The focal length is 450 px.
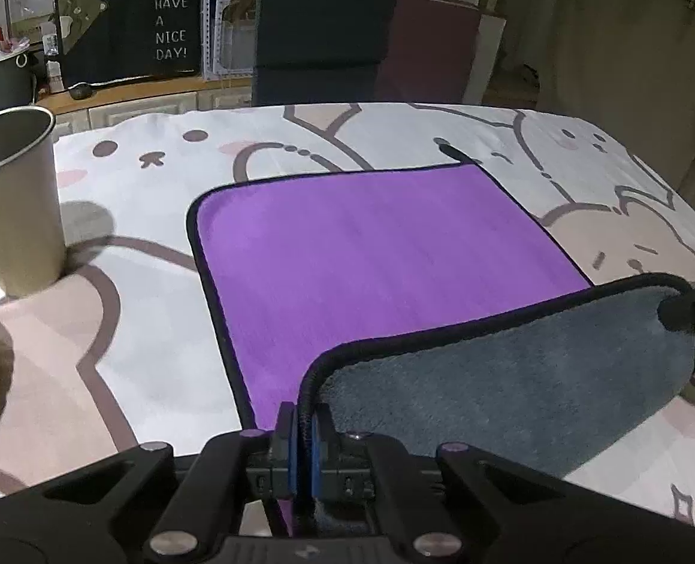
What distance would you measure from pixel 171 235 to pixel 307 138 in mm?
189

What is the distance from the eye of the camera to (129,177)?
1.114ft

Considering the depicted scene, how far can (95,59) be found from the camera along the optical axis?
4.960 ft

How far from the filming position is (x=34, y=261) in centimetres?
22.8

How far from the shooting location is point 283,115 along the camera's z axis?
0.46 m

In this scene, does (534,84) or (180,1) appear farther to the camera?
(534,84)

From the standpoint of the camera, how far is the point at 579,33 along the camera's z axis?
2.34m

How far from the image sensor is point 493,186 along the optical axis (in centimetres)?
41.7

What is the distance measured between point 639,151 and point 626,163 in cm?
222.7

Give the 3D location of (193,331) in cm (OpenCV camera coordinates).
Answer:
(-8.7, 2.8, 24.5)

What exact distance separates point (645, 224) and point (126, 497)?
0.57m

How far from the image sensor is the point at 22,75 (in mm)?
1388

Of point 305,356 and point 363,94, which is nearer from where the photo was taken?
point 305,356

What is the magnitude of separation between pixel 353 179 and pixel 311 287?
0.448 ft

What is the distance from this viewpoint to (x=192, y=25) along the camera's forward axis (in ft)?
5.24

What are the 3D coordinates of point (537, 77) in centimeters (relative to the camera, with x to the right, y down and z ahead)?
(135.4, -143.8, 271.6)

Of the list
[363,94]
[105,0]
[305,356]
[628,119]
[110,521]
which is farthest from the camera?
[628,119]

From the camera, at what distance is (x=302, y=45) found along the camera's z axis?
100.0cm

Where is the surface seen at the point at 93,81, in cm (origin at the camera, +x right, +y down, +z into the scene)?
(-106.6, -89.1, 157.3)

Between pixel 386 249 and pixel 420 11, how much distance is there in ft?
5.82

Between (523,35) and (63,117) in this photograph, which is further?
(523,35)

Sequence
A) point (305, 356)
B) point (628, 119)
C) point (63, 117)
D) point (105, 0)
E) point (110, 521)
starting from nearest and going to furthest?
point (110, 521) → point (305, 356) → point (105, 0) → point (63, 117) → point (628, 119)

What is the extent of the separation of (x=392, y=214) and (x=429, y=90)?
1905 mm
